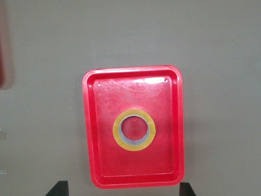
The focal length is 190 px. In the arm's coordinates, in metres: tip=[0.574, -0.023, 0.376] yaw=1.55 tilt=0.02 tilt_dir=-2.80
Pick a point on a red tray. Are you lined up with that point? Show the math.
Red tray: at (90, 147)
Spot straight below the gripper: (134, 126)
Error right in the image ≈ -0.121 m
Error up in the image ≈ -0.051 m
Image right, in the arm's axes = (cos(yaw), sin(yaw)) = (cos(1.55), sin(1.55)) = (0.021, 1.000)
Image up, in the arm's axes = (-sin(yaw), cos(yaw)) = (-1.000, 0.021)
Move = error right × image right + error up × image up = -0.121 × (0.021, 1.000) + (-0.051) × (-1.000, 0.021) = (0.048, -0.122) m
New position = tip + move = (0.574, -0.023) + (0.048, -0.122) = (0.622, -0.145) m
Length of the move = √(0.048² + (-0.122)²) = 0.131 m
Lined up (within 0.02 m)? 0.131 ≥ 0.02, so no
